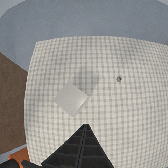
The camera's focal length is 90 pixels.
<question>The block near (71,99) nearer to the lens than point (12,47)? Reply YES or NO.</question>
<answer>YES</answer>
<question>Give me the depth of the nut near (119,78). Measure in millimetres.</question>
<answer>286 mm</answer>
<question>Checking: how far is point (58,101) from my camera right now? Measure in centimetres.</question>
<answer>22.2 cm</answer>
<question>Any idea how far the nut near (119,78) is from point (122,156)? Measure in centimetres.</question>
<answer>26.8 cm</answer>
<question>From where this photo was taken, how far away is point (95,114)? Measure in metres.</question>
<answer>0.267 m</answer>
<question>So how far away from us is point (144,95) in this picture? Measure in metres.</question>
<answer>0.267 m</answer>
